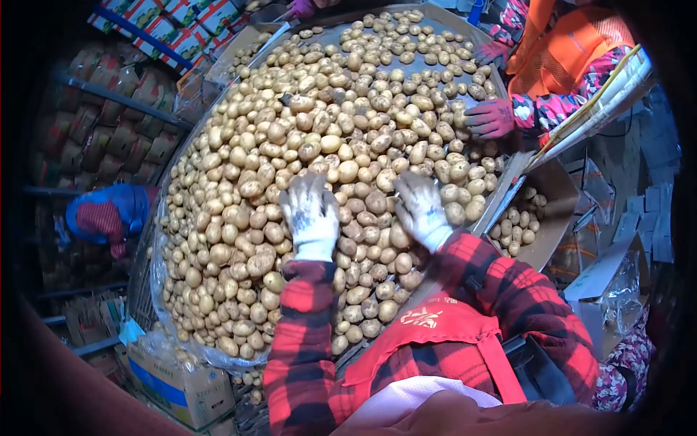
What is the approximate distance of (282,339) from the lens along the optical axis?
32.5 centimetres

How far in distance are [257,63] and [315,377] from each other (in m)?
0.962

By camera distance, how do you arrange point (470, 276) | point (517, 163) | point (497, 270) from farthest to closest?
point (517, 163) → point (470, 276) → point (497, 270)

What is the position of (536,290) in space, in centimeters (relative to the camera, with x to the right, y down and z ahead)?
(27.8, 9.8, 23.3)

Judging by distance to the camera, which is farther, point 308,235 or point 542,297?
point 308,235

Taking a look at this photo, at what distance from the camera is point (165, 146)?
1.432 meters

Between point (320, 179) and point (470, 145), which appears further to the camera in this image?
point (470, 145)

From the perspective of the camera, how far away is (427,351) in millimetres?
230

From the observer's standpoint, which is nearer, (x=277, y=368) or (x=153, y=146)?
(x=277, y=368)

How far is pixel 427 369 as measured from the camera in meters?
0.191

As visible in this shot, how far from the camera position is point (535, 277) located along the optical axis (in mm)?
273

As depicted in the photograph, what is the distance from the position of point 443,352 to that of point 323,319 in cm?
22.7

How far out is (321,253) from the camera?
37.7 centimetres

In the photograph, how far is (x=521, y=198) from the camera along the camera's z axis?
67.3 centimetres

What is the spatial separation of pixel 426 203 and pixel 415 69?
0.514 meters

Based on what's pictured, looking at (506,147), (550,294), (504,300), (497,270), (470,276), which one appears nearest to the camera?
(550,294)

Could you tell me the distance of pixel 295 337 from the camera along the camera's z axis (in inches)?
12.85

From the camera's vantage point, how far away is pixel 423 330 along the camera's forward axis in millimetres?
250

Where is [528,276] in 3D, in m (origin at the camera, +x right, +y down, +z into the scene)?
(0.307, 0.089, 0.283)

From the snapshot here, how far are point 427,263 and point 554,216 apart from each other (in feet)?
1.847

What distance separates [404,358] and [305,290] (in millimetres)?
189

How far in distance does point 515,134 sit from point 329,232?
595 millimetres

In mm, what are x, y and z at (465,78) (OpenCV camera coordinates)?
(394, -497, 560)
